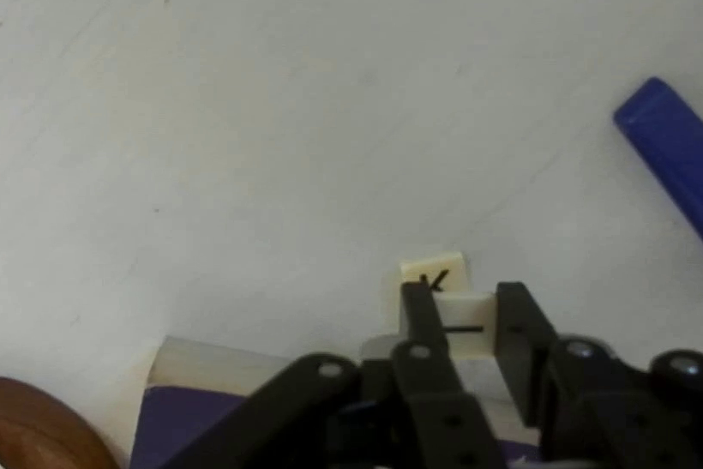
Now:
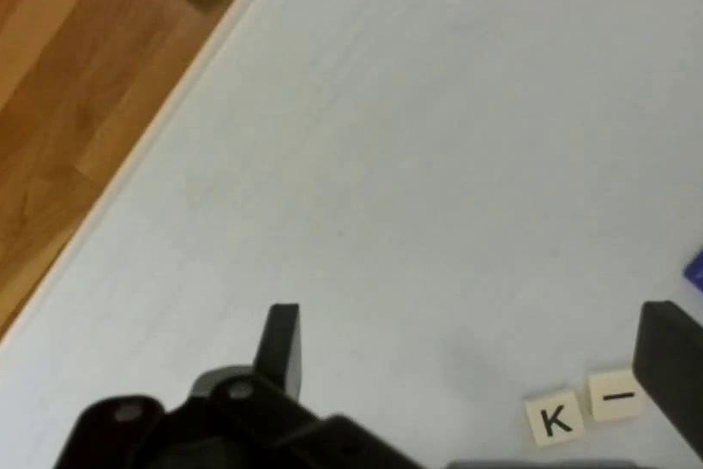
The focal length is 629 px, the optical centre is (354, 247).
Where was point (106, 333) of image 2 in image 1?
out of view
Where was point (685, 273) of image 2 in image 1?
[615, 116]
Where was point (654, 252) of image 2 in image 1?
[584, 87]
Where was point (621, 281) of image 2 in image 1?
[539, 121]
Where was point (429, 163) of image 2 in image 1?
out of view
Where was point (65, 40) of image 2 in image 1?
out of view
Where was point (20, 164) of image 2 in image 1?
out of view
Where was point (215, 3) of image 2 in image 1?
out of view
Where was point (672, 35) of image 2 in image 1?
out of view
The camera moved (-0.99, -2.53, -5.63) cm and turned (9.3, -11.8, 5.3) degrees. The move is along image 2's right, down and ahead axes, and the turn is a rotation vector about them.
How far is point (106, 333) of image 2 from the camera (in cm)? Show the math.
In image 1: out of view, so can't triangulate
Estimated depth ~ 23.8 cm
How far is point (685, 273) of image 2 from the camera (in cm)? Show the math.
In image 1: (615, 116)
Lens distortion: small
With the camera's turn undone = (615, 116) rotated by (-9.3, 11.8, -5.3) degrees = (764, 180)
Disparity in y = 180 - 273 = -93 px
Pixels from centre = 180 - 247 = -67 px
Depth = (focal length * move down - pixels from centre * move ahead) / disparity = (629 * (-2.53) - (-67) * (-5.63)) / (-93) = (-1591.37 - 377.21) / (-93) = -1968.58 / (-93) = 21.2 cm
